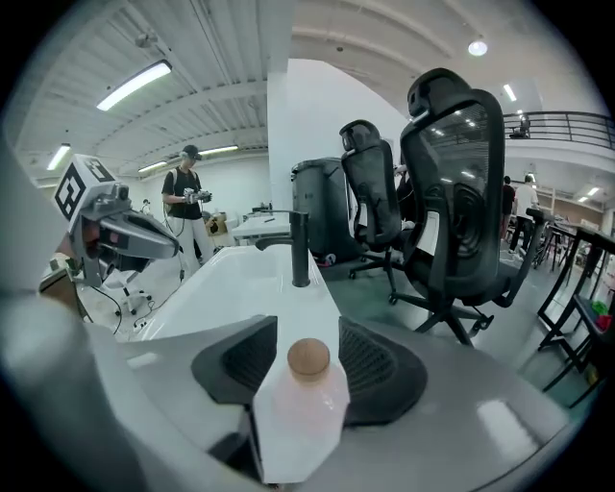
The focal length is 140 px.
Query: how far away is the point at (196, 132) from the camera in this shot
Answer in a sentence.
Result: In this image, the depth of the point at (196, 132) is roughly 2.39 metres.
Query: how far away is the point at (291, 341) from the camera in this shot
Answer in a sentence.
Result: In this image, the depth of the point at (291, 341) is roughly 0.20 metres.
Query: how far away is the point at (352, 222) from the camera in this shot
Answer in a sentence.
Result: In this image, the depth of the point at (352, 222) is roughly 1.41 metres.
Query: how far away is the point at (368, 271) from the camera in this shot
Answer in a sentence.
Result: In this image, the depth of the point at (368, 271) is roughly 1.30 metres.
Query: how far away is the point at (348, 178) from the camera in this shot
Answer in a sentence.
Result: In this image, the depth of the point at (348, 178) is roughly 1.05 metres.
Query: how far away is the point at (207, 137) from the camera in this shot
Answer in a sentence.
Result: In this image, the depth of the point at (207, 137) is roughly 2.73 metres.
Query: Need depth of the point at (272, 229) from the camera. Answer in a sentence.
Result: The distance from the camera to the point at (272, 229) is 1.02 metres.
